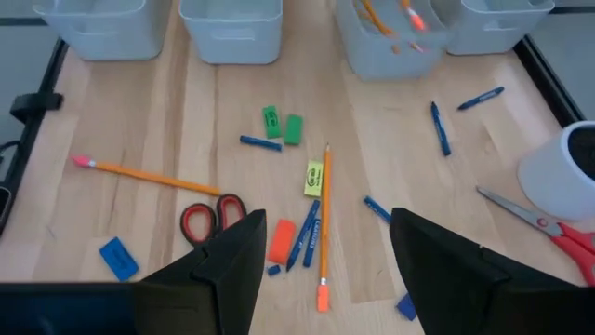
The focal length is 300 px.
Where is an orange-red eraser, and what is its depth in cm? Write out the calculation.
Pixel: (280, 249)
Edge pixels: (276, 263), (288, 221)
Size in the image = sqrt((288 - 276)^2 + (263 - 221)^2) = 44 px
Real size ≈ 4.7 cm
Distance from the camera = focal length * real size / size in the image = 300 * 4.7 / 44 = 32.0 cm
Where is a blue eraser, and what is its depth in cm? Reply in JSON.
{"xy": [116, 256], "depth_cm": 31.7}
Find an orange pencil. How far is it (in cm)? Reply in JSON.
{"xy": [84, 161], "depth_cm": 36.4}
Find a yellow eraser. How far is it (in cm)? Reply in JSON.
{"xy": [312, 187], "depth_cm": 36.5}
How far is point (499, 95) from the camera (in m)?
0.46
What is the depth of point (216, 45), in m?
0.42
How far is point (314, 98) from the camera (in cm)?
43.6
